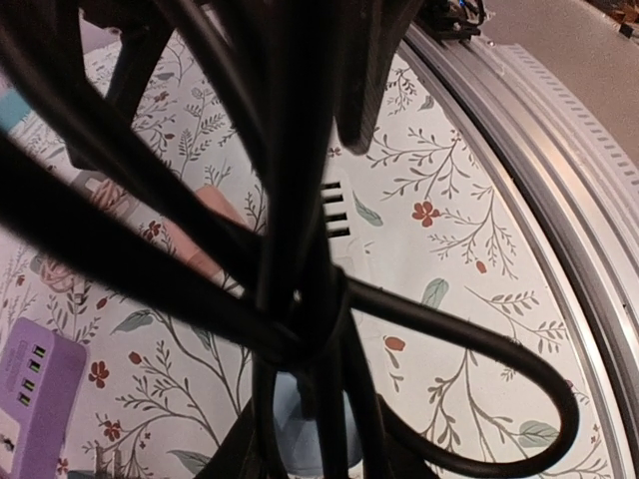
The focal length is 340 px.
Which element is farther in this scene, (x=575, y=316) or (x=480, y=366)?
(x=575, y=316)

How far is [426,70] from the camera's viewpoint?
315 mm

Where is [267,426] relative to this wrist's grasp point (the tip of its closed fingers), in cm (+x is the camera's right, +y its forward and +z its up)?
(-1.3, -1.6, 0.4)

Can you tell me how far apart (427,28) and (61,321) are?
0.461 m

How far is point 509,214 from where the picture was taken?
20.3 centimetres

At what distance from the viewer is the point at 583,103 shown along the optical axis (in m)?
0.265

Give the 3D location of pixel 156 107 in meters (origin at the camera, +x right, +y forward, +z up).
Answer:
(-0.165, 0.308, 0.131)

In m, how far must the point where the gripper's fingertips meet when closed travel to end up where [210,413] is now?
0.091

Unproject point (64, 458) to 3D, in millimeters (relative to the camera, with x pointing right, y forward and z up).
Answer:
(-153, 136, -136)

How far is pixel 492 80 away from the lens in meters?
0.287

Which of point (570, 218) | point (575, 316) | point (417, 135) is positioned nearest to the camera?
point (575, 316)

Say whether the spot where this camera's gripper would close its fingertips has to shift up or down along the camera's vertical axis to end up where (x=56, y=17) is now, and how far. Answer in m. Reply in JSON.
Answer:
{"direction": "up", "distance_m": 0.119}

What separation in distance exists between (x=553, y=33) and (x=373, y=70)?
20.88 inches

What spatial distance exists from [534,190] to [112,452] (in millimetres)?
333

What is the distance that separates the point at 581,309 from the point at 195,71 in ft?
1.395

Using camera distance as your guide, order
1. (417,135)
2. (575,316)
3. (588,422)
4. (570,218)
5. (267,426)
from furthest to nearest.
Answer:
(417,135)
(570,218)
(575,316)
(588,422)
(267,426)

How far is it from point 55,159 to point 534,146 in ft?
1.525

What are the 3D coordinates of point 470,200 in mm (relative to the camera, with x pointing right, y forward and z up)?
(103, 211, 23)

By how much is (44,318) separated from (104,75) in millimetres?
360

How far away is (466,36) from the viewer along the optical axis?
33.6 cm

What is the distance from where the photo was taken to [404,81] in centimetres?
29.1

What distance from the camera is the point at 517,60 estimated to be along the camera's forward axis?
1.017 feet

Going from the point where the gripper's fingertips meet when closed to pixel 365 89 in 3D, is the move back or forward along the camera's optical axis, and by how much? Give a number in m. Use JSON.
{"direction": "back", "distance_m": 0.038}

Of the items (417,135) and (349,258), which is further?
(417,135)

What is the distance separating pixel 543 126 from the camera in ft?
0.810

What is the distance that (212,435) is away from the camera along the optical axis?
0.147 metres

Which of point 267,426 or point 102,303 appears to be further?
point 102,303
